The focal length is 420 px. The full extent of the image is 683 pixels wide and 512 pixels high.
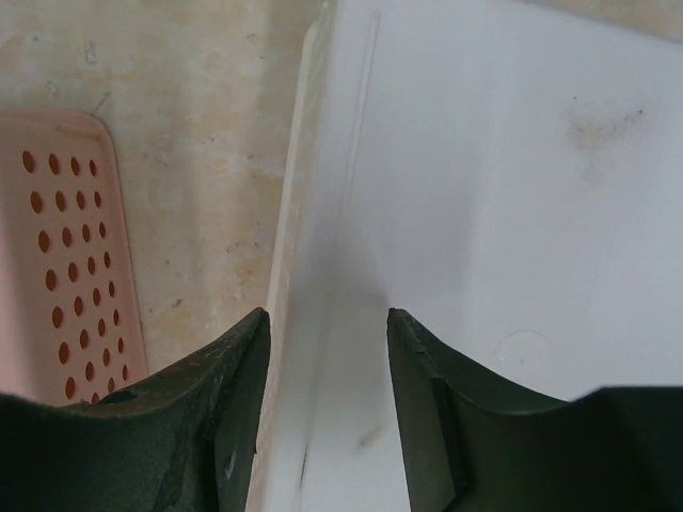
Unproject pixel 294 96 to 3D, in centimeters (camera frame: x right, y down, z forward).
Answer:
(-2.5, -8.6, 21.9)

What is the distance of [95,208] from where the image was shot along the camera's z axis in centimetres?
18.9

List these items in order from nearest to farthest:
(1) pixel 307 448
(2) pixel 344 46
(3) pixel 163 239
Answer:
(2) pixel 344 46 < (1) pixel 307 448 < (3) pixel 163 239

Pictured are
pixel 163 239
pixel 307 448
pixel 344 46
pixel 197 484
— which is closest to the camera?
pixel 197 484

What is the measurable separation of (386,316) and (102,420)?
0.126m

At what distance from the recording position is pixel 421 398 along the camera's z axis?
0.311 feet

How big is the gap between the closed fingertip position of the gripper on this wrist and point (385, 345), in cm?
2.8

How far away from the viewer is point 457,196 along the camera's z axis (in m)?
0.155

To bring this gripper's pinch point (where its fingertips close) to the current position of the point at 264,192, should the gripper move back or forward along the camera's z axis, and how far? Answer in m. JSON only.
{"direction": "forward", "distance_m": 0.076}

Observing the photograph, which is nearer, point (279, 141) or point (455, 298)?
point (455, 298)

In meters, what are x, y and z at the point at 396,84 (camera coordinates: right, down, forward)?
(0.019, -0.061, 0.146)

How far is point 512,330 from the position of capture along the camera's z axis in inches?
6.58

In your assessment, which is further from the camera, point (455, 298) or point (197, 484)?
point (455, 298)

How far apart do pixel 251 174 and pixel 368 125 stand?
95mm

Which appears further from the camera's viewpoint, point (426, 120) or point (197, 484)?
point (426, 120)

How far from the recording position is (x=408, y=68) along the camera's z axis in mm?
146

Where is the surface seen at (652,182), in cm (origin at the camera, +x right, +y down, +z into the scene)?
(12.4, -3.1, 16.5)

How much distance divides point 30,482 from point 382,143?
0.135m

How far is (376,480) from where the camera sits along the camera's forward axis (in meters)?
0.172

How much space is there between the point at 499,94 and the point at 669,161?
7.7cm

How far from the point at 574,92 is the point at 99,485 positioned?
0.179 meters

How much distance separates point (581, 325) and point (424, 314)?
0.070 metres

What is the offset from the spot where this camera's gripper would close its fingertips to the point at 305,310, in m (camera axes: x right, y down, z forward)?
(-0.010, -0.001, 0.007)

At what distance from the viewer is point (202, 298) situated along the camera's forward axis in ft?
0.751

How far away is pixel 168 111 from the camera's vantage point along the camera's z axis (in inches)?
8.35

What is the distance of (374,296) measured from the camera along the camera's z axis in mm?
157

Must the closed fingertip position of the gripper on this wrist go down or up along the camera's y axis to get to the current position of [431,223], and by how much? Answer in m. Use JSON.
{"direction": "up", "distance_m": 0.034}
